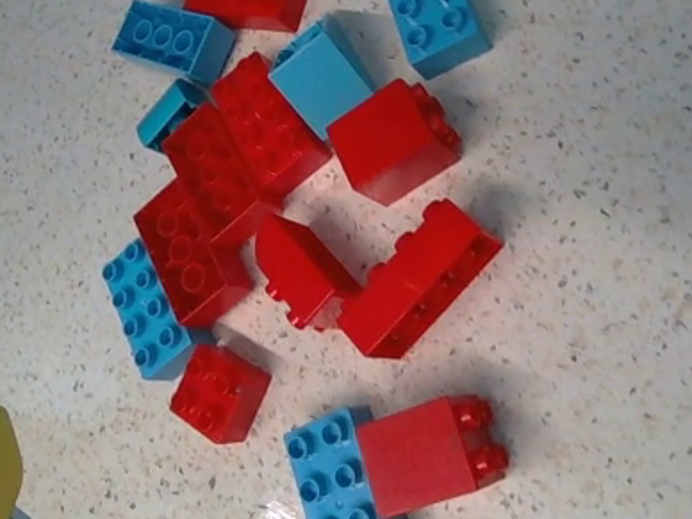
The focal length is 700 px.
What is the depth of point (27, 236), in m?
0.407
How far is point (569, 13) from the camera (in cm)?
28.5
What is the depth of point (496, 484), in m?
0.253
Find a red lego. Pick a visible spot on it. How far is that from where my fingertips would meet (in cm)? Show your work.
Where the fingertips would meet: pixel (360, 439), depth ≈ 9.3 cm
Red lego: pixel (428, 457), depth ≈ 23.6 cm
Forward = object depth - fingertip depth = 23.6 - 9.3 = 14.3 cm
Right of the fingertips ≈ 2.5 cm
Down from the fingertips ≈ 5.9 cm
Distance = √(forward² + right² + down²) = √(14.3² + 2.5² + 5.9²) = 15.7 cm
